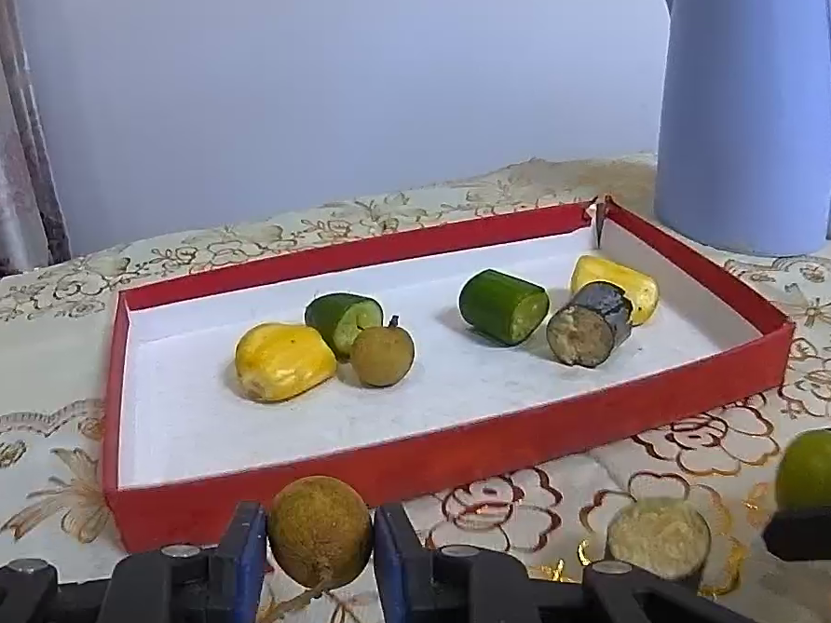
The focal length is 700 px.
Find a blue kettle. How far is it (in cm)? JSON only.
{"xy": [756, 158], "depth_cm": 40.2}
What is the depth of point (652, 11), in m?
0.891
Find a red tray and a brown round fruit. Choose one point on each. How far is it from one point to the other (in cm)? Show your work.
Red tray: at (176, 490), depth ≈ 23.7 cm
Brown round fruit: at (316, 520), depth ≈ 12.6 cm
Offset across the image ≈ 5.2 cm
Depth offset = 23.7 − 12.6 = 11.1 cm
Distance = √(offset across the image² + depth offset²) = √(5.2² + 11.1²) = 12.3 cm
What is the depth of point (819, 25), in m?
0.354
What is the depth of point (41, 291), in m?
0.496
